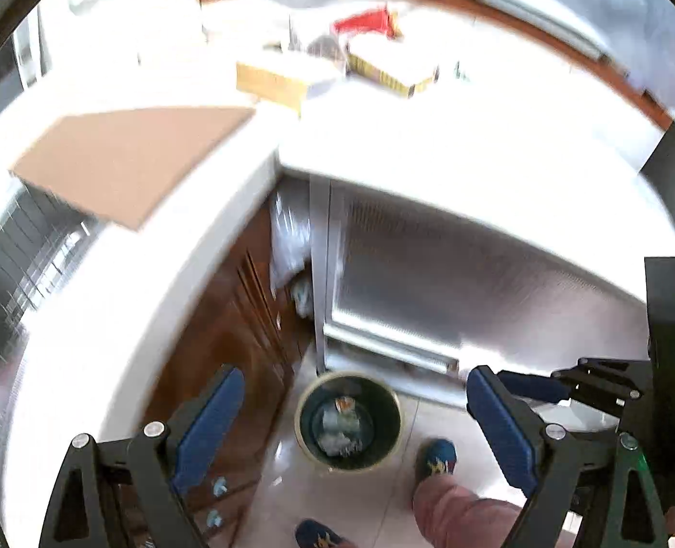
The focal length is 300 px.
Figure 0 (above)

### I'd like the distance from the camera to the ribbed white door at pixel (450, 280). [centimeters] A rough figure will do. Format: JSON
{"result_cm": 33}

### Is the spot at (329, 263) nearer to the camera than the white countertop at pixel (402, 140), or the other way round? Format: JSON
{"result": "white countertop at pixel (402, 140)"}

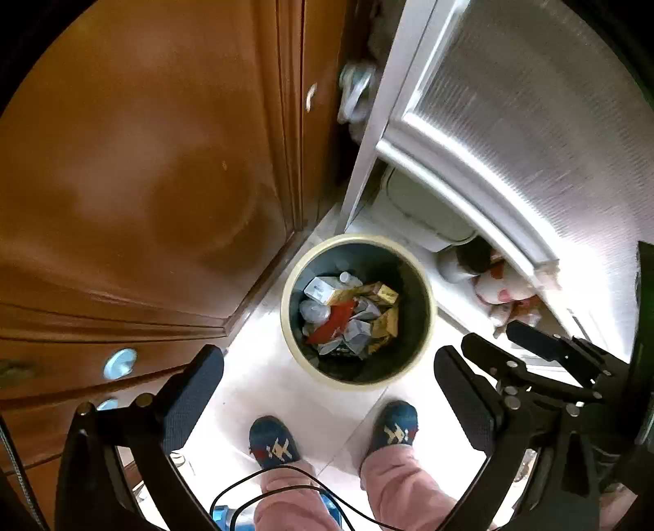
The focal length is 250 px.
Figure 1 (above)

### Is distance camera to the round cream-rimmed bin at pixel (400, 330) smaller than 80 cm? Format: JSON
{"result": true}

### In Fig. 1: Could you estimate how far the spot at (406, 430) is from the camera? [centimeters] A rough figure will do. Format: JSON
{"result_cm": 46}

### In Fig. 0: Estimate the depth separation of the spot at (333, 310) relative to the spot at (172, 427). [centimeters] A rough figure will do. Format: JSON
{"result_cm": 39}

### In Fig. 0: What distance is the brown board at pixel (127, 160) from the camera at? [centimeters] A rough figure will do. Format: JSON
{"result_cm": 20}

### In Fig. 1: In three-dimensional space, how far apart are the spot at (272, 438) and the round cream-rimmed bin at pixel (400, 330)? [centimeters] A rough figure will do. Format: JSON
{"result_cm": 35}

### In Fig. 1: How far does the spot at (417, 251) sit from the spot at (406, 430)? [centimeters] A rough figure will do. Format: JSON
{"result_cm": 39}

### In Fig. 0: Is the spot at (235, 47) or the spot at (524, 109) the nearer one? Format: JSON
{"result": "spot at (524, 109)"}

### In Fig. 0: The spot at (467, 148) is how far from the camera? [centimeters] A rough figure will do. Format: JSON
{"result_cm": 24}

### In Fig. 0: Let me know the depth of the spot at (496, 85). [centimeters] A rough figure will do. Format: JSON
{"result_cm": 38}

